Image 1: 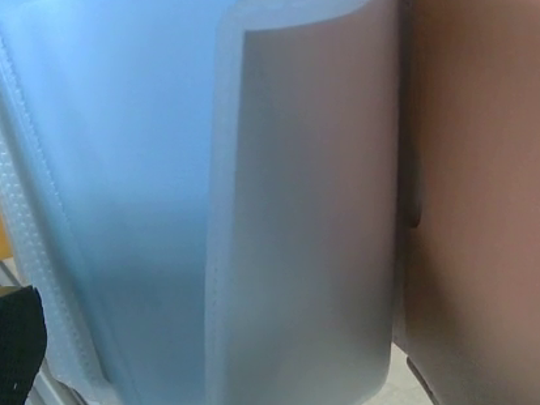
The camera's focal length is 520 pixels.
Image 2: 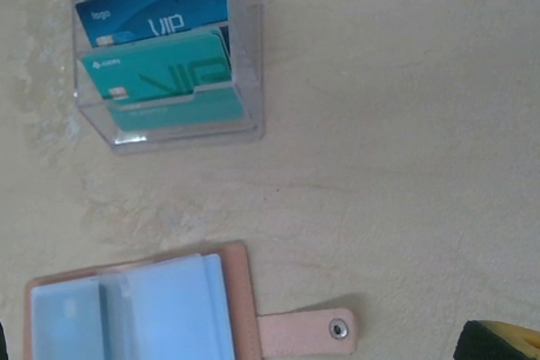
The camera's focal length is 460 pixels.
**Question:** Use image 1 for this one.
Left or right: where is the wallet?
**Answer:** Right

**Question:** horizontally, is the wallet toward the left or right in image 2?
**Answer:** Left

